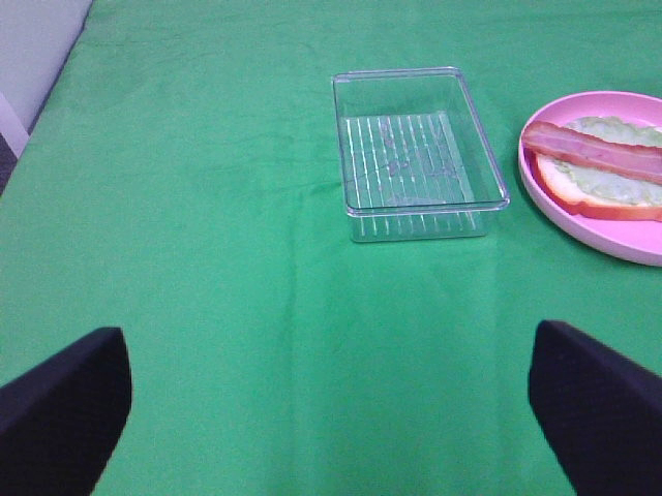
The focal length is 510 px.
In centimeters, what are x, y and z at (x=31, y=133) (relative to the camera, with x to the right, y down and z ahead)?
(-31.9, -9.8, 55.3)

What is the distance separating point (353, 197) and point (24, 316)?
28.8 cm

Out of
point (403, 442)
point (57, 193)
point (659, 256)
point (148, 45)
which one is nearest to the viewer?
point (403, 442)

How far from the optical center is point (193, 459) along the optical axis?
337mm

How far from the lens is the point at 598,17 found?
0.68 meters

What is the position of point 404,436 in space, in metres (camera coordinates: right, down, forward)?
(0.051, 0.142, 0.344)

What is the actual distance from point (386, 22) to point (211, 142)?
0.31m

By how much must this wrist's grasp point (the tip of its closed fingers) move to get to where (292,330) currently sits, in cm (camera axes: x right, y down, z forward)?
(-2.8, 4.9, 27.4)

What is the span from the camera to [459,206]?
0.41 meters

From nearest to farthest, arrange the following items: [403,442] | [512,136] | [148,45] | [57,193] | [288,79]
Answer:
1. [403,442]
2. [57,193]
3. [512,136]
4. [288,79]
5. [148,45]

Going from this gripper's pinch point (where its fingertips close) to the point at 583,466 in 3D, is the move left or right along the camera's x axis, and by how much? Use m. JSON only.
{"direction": "right", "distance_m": 0.050}

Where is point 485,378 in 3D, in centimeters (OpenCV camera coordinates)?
(11.2, 11.0, 36.8)

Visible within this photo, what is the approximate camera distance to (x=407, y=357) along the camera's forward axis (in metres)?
0.38

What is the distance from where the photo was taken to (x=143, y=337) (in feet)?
1.29

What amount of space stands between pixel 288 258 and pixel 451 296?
5.48 inches

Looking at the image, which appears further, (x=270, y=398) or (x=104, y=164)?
(x=104, y=164)

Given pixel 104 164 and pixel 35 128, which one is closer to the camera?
pixel 104 164

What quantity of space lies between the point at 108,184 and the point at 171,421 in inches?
9.82

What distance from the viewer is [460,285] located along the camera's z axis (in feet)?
1.37

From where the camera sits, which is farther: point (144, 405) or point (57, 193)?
point (57, 193)

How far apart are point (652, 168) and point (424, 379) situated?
0.28 m

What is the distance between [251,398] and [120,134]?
32.9 centimetres

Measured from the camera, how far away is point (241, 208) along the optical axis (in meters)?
0.47

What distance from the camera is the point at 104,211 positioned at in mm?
475

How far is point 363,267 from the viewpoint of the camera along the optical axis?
16.98 inches

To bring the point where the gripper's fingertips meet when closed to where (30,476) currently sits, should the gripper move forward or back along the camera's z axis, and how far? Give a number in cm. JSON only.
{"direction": "back", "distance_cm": 3.8}

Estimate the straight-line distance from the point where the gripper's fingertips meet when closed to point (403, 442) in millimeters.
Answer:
253
